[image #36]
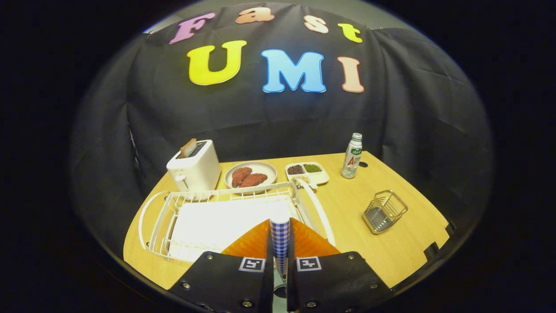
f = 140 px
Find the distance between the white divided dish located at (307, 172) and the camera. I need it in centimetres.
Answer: 53.2
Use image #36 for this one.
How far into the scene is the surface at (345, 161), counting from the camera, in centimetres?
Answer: 50.0
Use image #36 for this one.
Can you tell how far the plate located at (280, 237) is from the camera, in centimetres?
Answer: 8.4
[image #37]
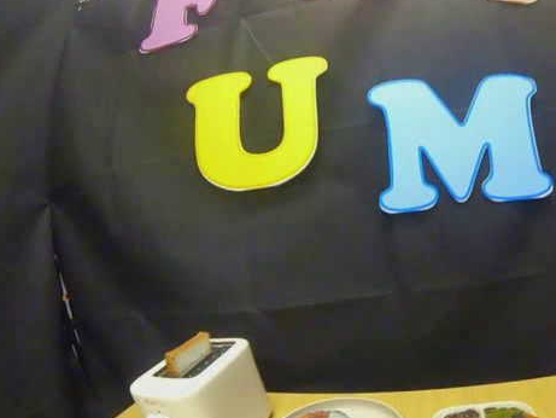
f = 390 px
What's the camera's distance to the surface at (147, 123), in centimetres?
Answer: 93.6
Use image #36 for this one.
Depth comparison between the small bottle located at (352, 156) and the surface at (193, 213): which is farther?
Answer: small bottle located at (352, 156)
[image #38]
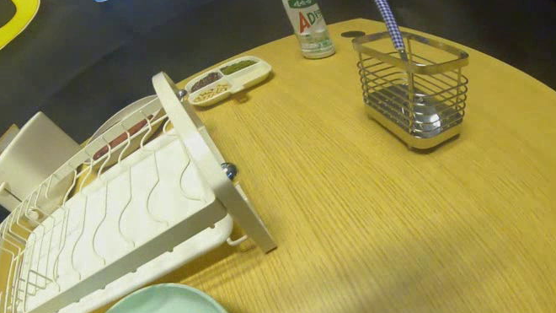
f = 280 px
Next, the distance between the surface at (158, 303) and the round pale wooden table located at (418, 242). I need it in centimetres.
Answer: 19.3
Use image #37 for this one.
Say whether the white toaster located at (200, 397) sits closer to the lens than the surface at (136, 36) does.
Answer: Yes.
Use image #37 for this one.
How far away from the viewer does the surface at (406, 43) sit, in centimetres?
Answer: 76.2
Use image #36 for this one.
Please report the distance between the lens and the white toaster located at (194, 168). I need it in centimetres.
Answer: 35.8
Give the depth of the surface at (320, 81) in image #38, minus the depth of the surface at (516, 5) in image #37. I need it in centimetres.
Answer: -29.9
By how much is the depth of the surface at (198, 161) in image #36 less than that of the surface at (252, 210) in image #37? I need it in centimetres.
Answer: 45.5
